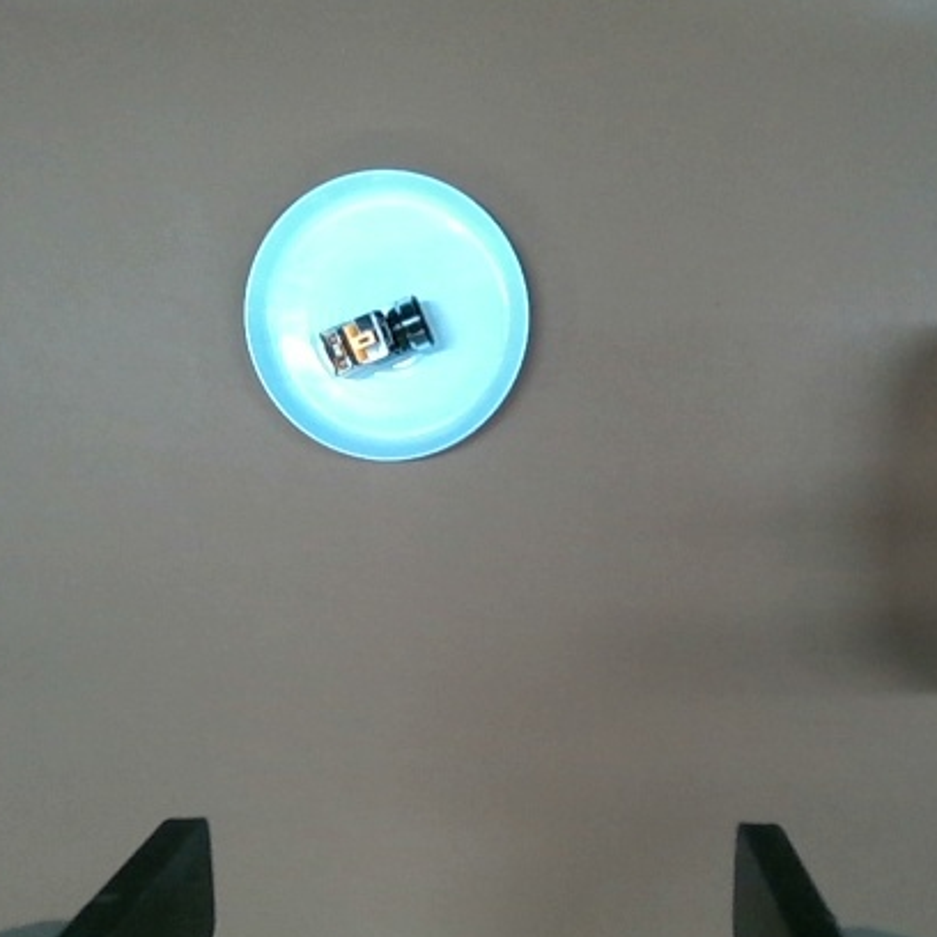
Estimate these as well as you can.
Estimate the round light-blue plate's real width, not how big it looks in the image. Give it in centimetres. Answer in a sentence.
My estimate is 18.3cm.
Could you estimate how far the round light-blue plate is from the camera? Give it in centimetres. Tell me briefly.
58.4cm from the camera.
